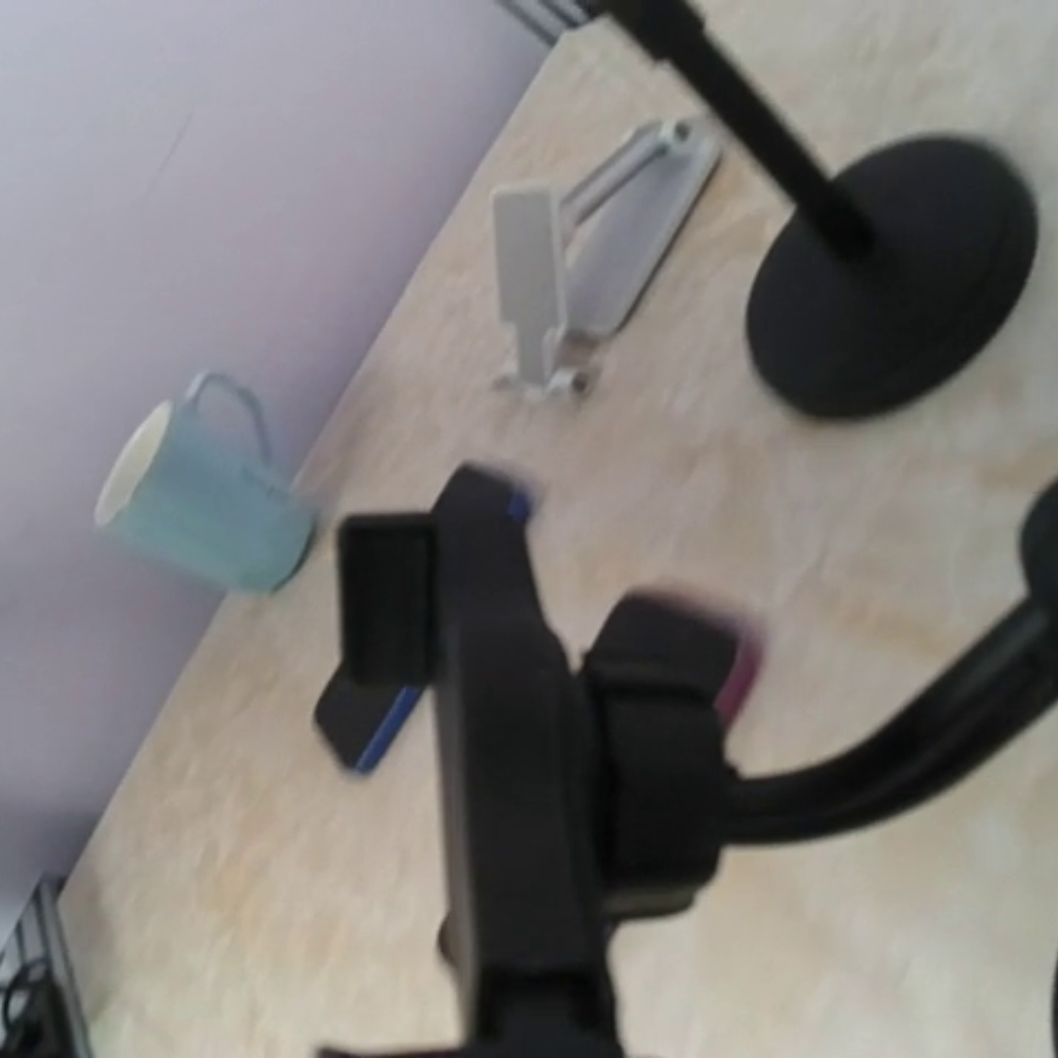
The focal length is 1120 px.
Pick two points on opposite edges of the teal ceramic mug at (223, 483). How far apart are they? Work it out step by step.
Physical size: about 12.1 cm
Endpoints: (133, 438), (312, 528)
Size in the image = sqrt((312 - 133)^2 + (528 - 438)^2) = 200 px
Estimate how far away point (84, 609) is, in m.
0.748
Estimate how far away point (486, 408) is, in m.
0.569
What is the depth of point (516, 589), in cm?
12.0
